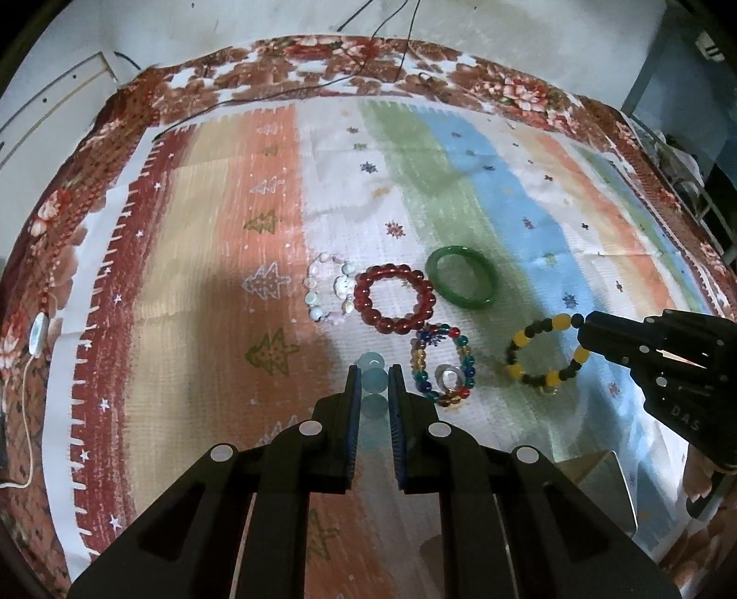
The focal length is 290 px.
The depth of pixel (223, 269) is 24.1 centimeters.
Between pixel (287, 134) and pixel (199, 425), the one lying at greater depth is pixel (287, 134).
Out of pixel (288, 365) and pixel (435, 267), closest to the camera is pixel (288, 365).
The distance separating pixel (288, 365) and pixel (223, 269) is roughly 11.4 centimeters.
Pixel (225, 455) is at a depth of 6.2 centimeters.
